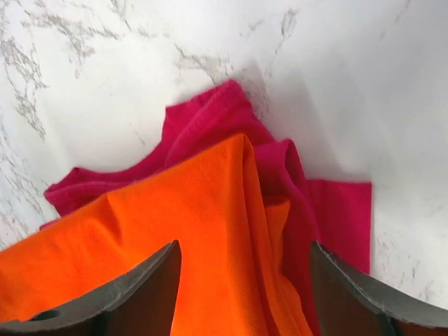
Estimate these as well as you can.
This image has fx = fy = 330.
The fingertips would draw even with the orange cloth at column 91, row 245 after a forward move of 3 centimeters.
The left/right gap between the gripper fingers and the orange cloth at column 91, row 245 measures 9 centimeters left.
